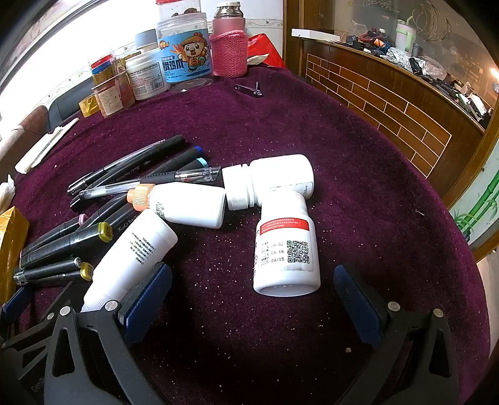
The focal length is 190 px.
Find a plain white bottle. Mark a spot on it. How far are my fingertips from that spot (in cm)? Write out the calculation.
Where the fingertips would meet: at (252, 263), depth ≈ 12.9 cm
Plain white bottle: at (248, 184), depth ≈ 12.1 cm
Forward = object depth - fingertip depth = 12.1 - 12.9 = -0.8 cm
Right of the fingertips ≈ -0.2 cm
Down from the fingertips ≈ -5.3 cm
Total distance = √(forward² + right² + down²) = √((-0.8)² + (-0.2)² + (-5.3)²) = 5.4 cm
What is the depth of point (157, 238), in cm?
9.8
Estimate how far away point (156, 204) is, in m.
0.11
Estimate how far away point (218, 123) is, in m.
0.21
